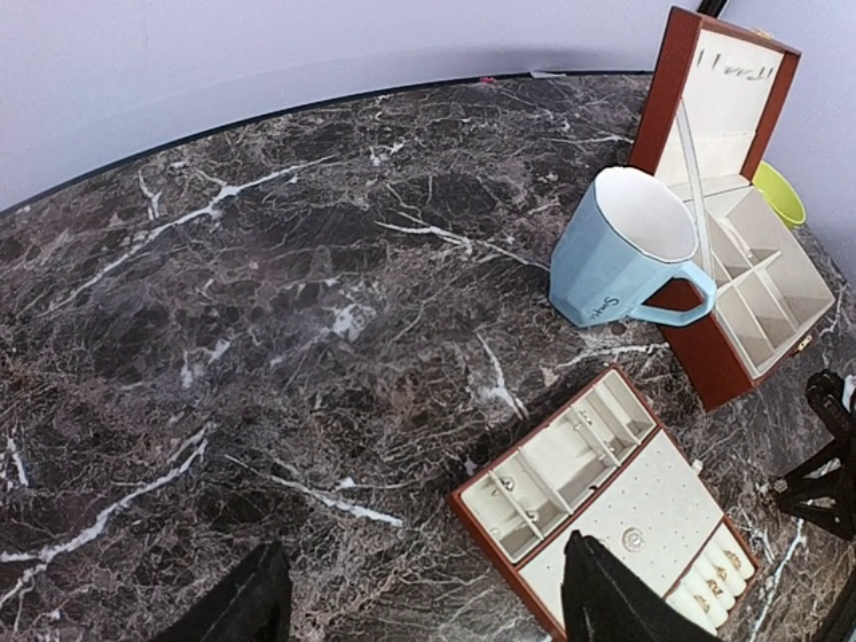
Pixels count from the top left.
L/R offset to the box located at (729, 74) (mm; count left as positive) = -274
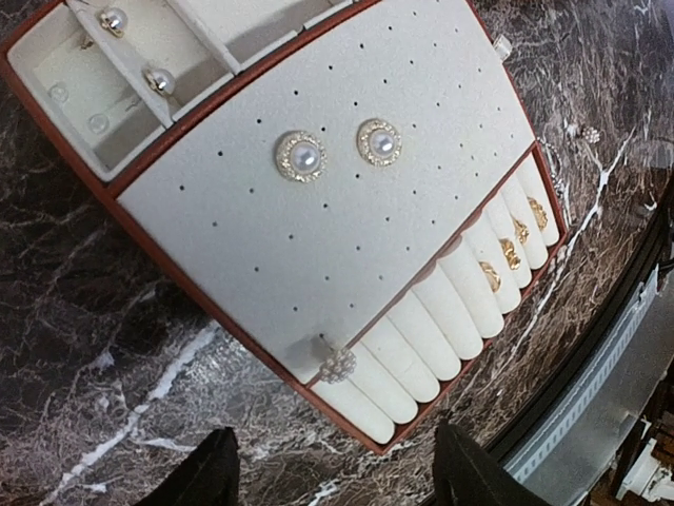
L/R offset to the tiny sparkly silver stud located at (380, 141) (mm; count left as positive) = -14
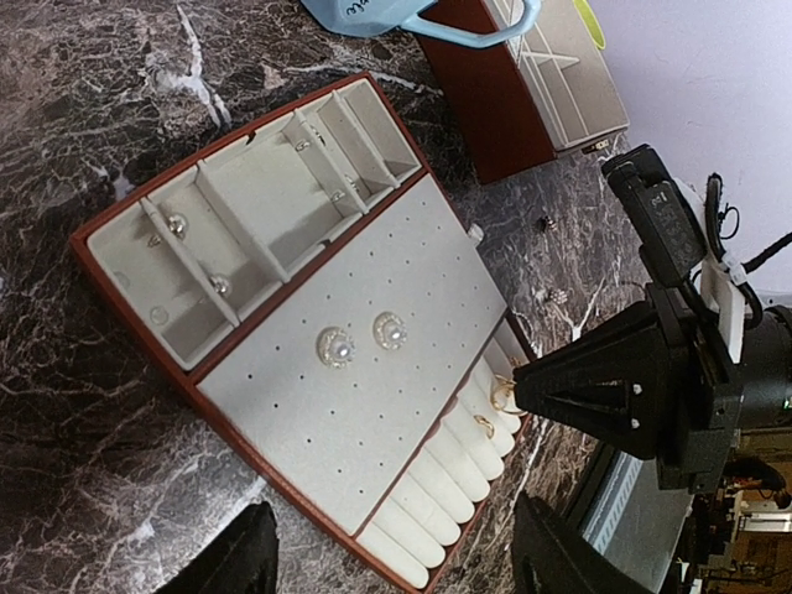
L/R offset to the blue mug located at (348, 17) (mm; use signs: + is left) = 23
